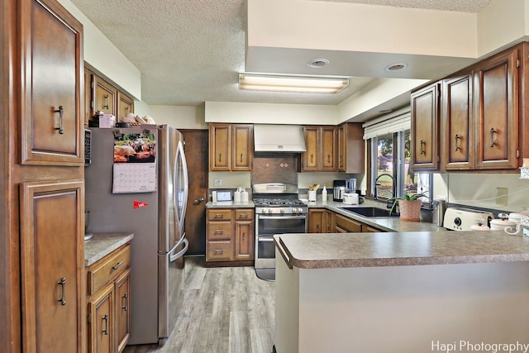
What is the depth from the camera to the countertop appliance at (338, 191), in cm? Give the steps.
Edges: (339, 179), (338, 201)
True span parallel to the image plane: about 34.8 cm
Apparent span = sqrt((339 - 338)^2 + (201 - 179)^2) = 22 px
Focal length: about 270 px
Distance from the camera = focal length * true span / apparent span = 270 * 34.8 / 22 = 427.1 cm
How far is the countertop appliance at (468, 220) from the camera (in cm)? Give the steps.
Edges: (444, 213), (492, 219)
True span parallel to the image plane: about 35.5 cm
Apparent span = sqrt((492 - 444)^2 + (219 - 213)^2) = 48 px
Distance from the camera = focal length * true span / apparent span = 270 * 35.5 / 48 = 199.7 cm
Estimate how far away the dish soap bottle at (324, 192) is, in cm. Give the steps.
Edges: (324, 185), (324, 202)
True span parallel to the image plane: about 28.1 cm
Apparent span = 202 - 185 = 17 px
Distance from the camera = focal length * true span / apparent span = 270 * 28.1 / 17 = 446.3 cm
